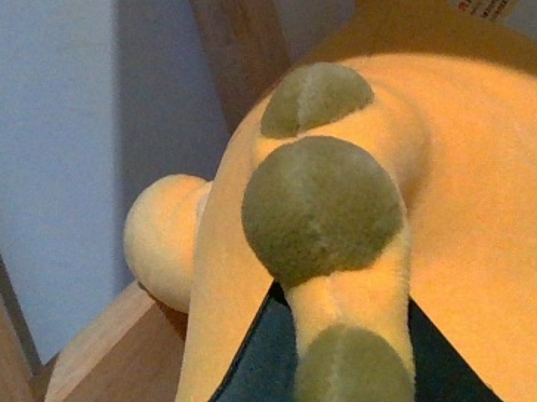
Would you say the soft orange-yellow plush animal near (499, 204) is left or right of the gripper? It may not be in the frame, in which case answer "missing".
right
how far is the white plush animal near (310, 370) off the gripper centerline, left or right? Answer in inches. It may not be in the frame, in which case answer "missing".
missing
